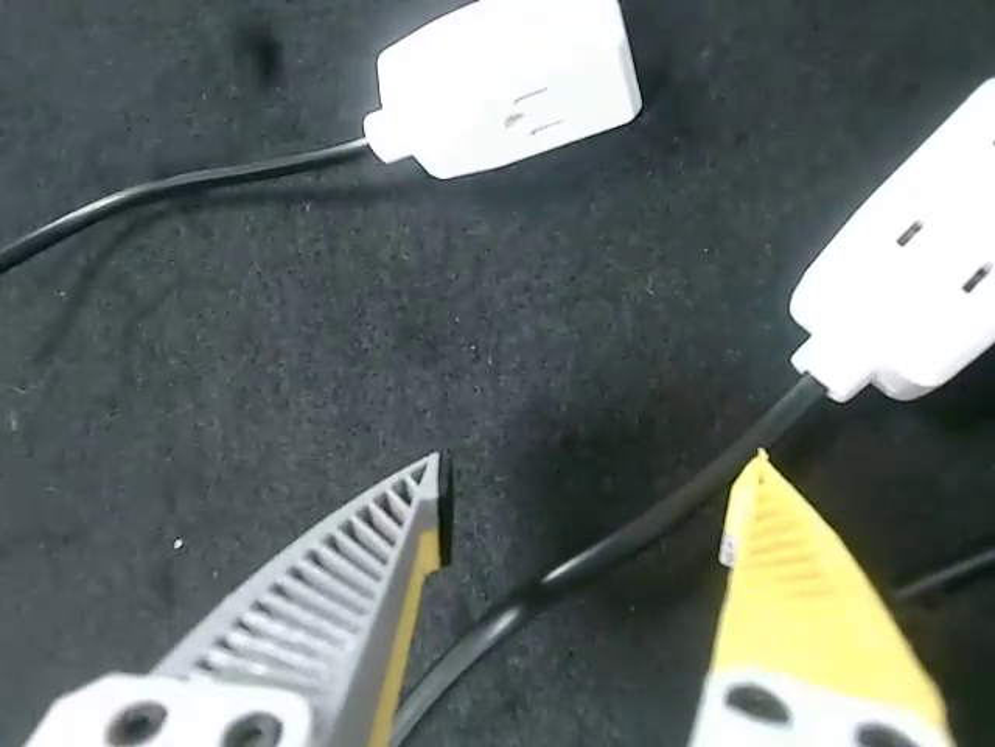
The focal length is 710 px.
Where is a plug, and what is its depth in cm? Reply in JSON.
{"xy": [506, 81], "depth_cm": 13.7}
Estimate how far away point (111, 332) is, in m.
0.19
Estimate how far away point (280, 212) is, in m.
0.17
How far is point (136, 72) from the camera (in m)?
0.20
